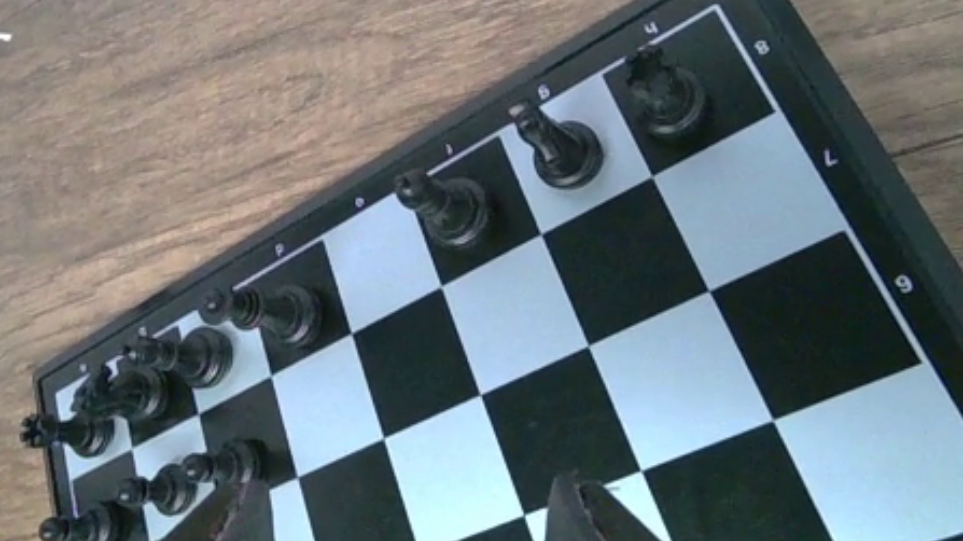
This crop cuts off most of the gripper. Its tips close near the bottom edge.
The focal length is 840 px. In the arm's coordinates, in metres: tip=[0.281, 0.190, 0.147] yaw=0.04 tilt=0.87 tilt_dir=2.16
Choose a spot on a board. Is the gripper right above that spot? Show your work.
Board: pixel (731, 328)
Going straight down, the gripper lands at: (678, 500)
Error right in the image ≈ 0.016 m
Error up in the image ≈ 0.038 m
Image right, in the arm's axes = (cos(yaw), sin(yaw)) = (cos(0.04), sin(0.04)) = (0.999, 0.040)
Image up, in the arm's axes = (-sin(yaw), cos(yaw)) = (-0.040, 0.999)
Move = error right · image right + error up · image up = 0.016 · (0.999, 0.040) + 0.038 · (-0.040, 0.999) = (0.014, 0.039) m
Target = tip + move = (0.281, 0.190) + (0.014, 0.039) = (0.295, 0.229) m
Length of the move = √(0.014² + 0.039²) = 0.041 m
Lined up (within 0.02 m)? 0.041 ≥ 0.02, so no
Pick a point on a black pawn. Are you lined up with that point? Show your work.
Black pawn: pixel (453, 207)
Going straight down, the gripper lands at: (678, 500)
Error right in the image ≈ -0.046 m
Error up in the image ≈ 0.072 m
Image right, in the arm's axes = (cos(yaw), sin(yaw)) = (cos(0.04), sin(0.04)) = (0.999, 0.040)
Image up, in the arm's axes = (-sin(yaw), cos(yaw)) = (-0.040, 0.999)
Move = error right · image right + error up · image up = -0.046 · (0.999, 0.040) + 0.072 · (-0.040, 0.999) = (-0.049, 0.070) m
Target = tip + move = (0.281, 0.190) + (-0.049, 0.070) = (0.232, 0.260) m
Length of the move = √((-0.049)² + 0.070²) = 0.085 m
Lined up (within 0.02 m)? 0.085 ≥ 0.02, so no
